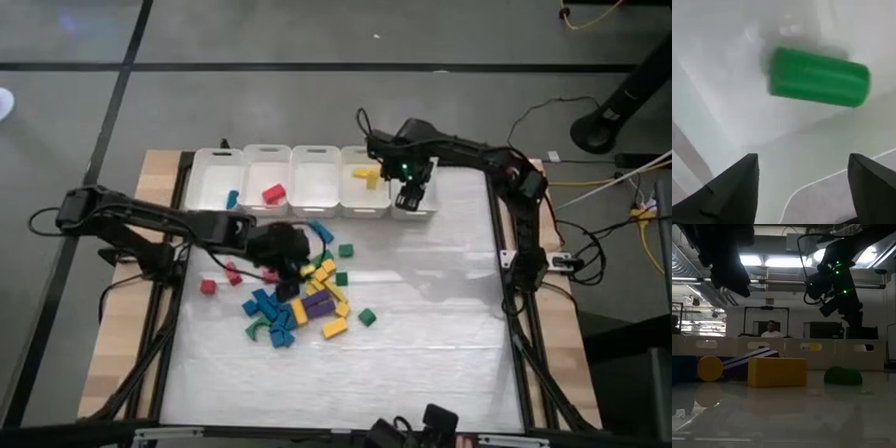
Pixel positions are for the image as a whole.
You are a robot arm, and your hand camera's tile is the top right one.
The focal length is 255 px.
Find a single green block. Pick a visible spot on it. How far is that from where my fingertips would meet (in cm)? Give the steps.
Where the fingertips would meet: at (802, 165), depth ≈ 10.9 cm
Single green block: at (819, 76), depth ≈ 16.5 cm
Forward = object depth - fingertip depth = 16.5 - 10.9 = 5.6 cm
Right of the fingertips ≈ 1.6 cm
Down from the fingertips ≈ -4.8 cm
Total distance = √(forward² + right² + down²) = √(5.6² + 1.6² + (-4.8)²) = 7.5 cm
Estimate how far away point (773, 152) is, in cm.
20.8
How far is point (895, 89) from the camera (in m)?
0.211
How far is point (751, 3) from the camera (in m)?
0.157
